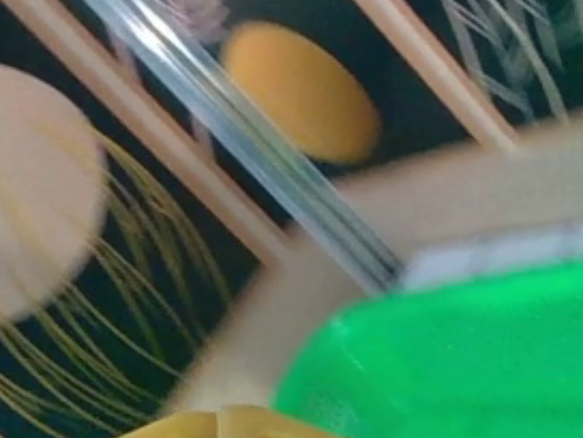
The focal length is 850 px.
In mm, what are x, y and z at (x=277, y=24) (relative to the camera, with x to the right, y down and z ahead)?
(-14, -184, 795)

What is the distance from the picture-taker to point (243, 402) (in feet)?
2.941

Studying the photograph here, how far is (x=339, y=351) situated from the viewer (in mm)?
758

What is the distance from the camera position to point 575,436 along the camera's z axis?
622mm

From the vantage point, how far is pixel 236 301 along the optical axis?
35.84 inches

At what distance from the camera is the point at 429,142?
0.816m

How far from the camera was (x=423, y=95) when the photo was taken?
771 millimetres

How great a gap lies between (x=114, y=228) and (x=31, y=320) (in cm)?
12.4

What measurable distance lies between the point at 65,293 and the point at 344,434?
289mm

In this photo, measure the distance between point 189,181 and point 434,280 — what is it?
27.3 cm

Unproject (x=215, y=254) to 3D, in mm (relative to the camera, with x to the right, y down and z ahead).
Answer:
(-82, 37, 904)

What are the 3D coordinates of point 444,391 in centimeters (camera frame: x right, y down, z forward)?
(12.5, 14.2, 73.6)

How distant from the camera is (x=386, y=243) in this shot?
991mm

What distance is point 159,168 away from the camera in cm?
88.1

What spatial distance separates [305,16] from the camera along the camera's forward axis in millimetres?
766

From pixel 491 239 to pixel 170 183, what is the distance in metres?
0.331

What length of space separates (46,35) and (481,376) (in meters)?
0.516
